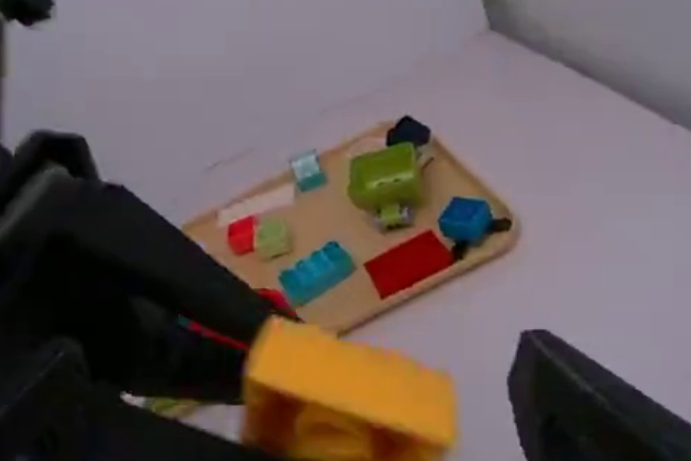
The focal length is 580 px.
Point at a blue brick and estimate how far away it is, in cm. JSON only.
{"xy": [466, 217], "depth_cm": 46.3}
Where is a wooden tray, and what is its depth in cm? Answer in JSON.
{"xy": [319, 217], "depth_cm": 59.5}
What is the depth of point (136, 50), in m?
0.728
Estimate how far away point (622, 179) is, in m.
0.464
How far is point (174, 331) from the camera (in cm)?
15.4
